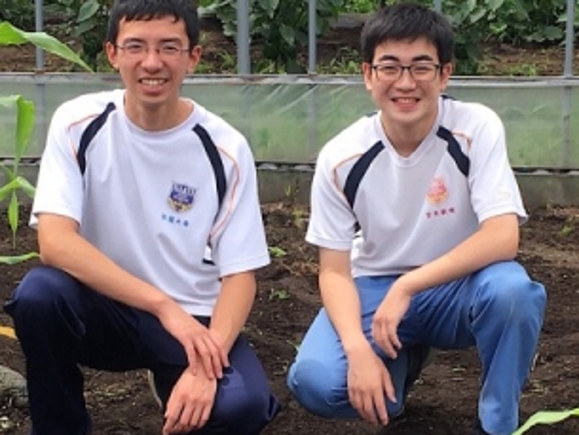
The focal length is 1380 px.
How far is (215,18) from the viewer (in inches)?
297

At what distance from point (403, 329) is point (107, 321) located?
0.80 m

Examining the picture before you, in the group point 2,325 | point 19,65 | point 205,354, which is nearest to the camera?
point 205,354

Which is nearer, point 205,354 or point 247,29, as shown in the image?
point 205,354

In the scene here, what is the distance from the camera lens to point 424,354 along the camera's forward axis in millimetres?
3809

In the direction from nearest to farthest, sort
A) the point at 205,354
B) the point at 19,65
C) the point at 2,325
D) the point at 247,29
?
1. the point at 205,354
2. the point at 2,325
3. the point at 247,29
4. the point at 19,65

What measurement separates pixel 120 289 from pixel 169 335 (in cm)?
21

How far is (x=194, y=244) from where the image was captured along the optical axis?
346 centimetres

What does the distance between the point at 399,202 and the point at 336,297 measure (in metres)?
0.30

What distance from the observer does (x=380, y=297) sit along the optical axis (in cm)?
365

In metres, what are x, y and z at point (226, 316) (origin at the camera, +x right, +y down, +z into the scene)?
(-0.15, 0.24, 3.37)

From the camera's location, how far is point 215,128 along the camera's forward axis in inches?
137

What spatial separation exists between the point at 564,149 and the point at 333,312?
8.97ft

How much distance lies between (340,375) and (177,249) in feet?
1.70

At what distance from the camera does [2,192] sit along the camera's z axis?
3425mm

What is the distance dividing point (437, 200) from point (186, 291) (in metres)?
0.69

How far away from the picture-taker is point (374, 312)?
3.61 m

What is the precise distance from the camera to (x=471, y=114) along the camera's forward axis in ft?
11.8

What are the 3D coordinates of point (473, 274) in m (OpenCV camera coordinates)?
(0.47, 0.15, 3.51)

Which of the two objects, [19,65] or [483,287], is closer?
[483,287]

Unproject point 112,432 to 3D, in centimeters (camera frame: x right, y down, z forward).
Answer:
(-48, 58, 370)

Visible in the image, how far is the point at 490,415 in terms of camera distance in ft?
11.3
